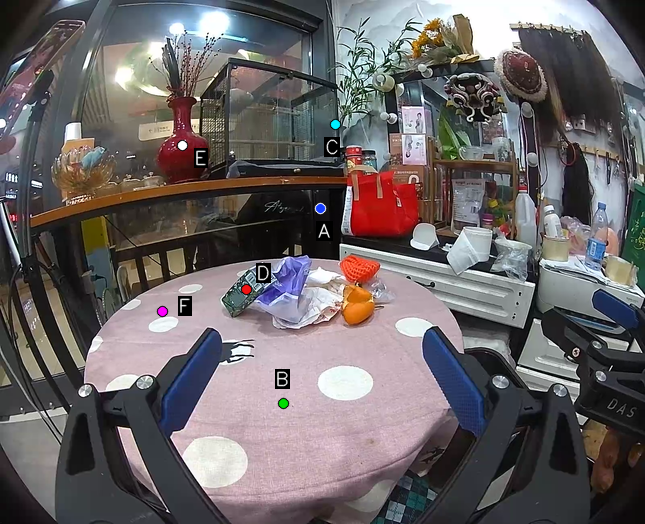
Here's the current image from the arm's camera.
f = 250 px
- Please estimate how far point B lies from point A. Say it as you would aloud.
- One hundred forty-two centimetres.
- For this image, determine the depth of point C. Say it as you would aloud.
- One hundred thirteen centimetres.
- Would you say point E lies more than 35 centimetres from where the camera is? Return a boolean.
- True
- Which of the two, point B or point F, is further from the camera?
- Point F.
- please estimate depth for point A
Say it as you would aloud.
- One hundred fifty-nine centimetres.
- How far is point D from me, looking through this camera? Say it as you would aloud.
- Forty-three centimetres.
